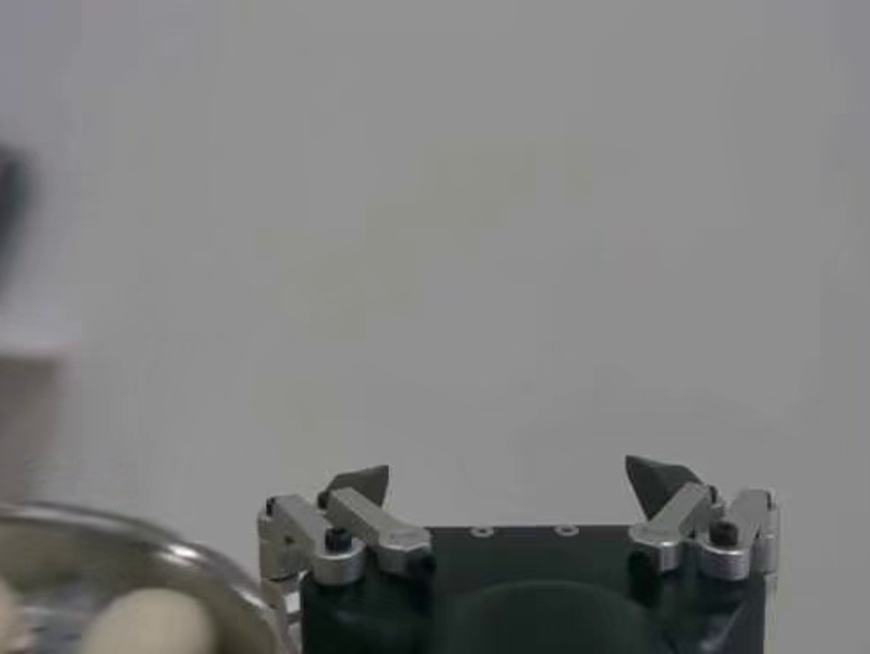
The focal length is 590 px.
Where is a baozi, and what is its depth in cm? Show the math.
Position in the image: (151, 621)
Opposite edges: (96, 621), (212, 621)
Size in the image = 212 - 96 = 116 px
Actual size ≈ 7.1 cm
Depth = focal length × actual size / size in the image = 590 × 7.1 / 116 = 36.1 cm
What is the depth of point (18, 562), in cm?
39.4
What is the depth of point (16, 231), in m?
0.966
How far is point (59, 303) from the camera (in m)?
0.890
